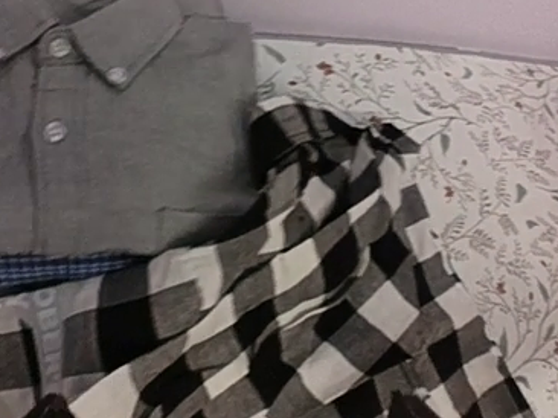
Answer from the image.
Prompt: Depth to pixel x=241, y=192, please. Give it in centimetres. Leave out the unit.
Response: 31.9

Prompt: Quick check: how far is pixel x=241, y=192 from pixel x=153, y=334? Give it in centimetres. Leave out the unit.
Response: 10.2

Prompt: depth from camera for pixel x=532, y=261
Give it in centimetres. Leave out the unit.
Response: 53.6

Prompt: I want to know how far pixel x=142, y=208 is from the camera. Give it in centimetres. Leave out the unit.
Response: 28.1

